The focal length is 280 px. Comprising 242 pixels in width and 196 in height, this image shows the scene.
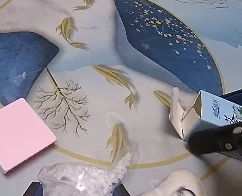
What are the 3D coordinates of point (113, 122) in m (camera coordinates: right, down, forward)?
(-0.006, 0.018, 0.213)

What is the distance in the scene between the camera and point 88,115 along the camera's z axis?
210mm

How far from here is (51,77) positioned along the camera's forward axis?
223mm

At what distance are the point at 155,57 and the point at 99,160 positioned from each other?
0.133 meters

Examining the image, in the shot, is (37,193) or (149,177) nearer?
(37,193)

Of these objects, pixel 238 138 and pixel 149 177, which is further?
pixel 149 177

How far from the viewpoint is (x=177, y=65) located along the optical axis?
28.2cm

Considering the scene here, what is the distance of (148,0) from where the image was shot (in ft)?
1.157

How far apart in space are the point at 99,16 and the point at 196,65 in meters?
0.118

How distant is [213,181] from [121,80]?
0.381 ft

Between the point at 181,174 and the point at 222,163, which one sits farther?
the point at 222,163

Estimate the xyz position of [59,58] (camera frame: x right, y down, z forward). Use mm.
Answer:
(-53, -35, 238)

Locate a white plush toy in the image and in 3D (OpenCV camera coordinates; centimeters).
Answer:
[179,190], at (3.7, 5.6, 16.1)

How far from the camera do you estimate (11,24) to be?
0.818 ft

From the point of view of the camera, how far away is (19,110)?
0.181 m

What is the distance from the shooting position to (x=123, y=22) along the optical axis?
301mm

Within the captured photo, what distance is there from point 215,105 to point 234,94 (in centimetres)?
3.7

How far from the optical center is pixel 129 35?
0.952 feet
